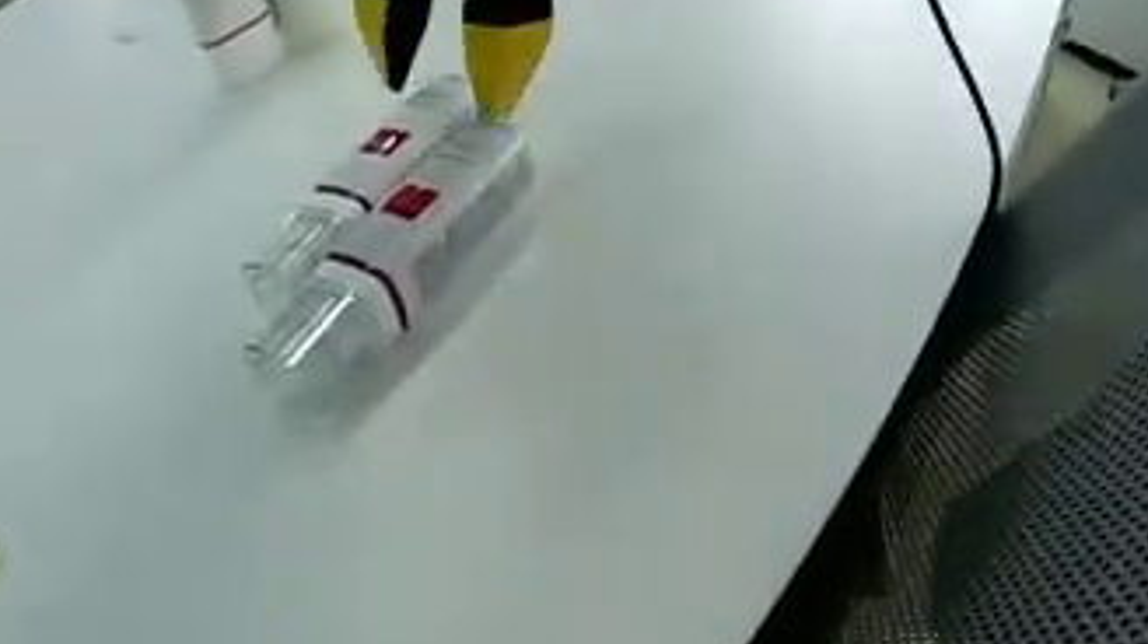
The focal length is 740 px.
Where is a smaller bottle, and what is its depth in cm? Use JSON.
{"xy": [393, 260], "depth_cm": 21.8}
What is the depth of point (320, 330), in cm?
21.0
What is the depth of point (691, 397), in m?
0.206
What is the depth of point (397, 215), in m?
0.227
